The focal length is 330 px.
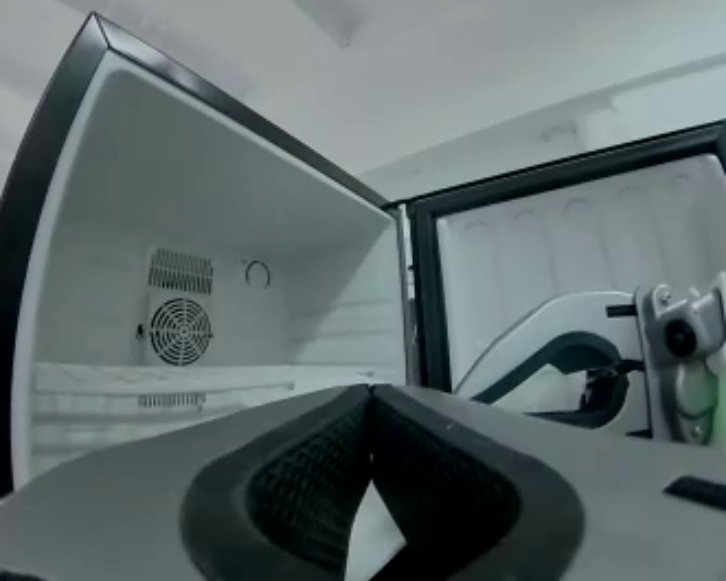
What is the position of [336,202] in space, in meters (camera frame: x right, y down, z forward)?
(-0.032, -0.106, 0.389)

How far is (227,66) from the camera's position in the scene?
10.554ft

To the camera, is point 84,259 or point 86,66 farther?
point 84,259

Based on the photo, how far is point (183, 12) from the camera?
7.856 feet

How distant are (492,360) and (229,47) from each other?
4200 mm

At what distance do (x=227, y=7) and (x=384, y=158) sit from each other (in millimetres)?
2309

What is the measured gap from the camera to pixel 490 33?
6.962 feet

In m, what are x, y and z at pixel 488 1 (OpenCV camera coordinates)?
(1.127, -2.516, 2.126)

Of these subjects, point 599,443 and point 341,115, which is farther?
point 341,115

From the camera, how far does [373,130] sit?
2734 mm

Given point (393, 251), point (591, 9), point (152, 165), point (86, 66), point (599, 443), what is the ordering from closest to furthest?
1. point (599, 443)
2. point (86, 66)
3. point (152, 165)
4. point (393, 251)
5. point (591, 9)

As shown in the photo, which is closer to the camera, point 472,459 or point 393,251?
point 472,459

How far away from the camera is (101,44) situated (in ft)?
0.466

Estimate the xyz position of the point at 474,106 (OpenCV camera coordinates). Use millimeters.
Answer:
(870, -1394, 2205)

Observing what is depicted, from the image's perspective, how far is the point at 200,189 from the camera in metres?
0.314

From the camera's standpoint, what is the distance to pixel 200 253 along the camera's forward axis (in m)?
0.431

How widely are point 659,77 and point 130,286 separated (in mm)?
2831

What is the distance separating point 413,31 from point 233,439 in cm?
355.4

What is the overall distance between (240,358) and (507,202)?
42.6 cm

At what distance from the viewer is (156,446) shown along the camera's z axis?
7.4 cm

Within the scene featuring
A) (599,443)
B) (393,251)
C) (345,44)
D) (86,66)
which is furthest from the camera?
(345,44)

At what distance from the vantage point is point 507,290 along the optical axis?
39.5 cm

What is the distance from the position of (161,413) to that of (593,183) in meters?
0.588
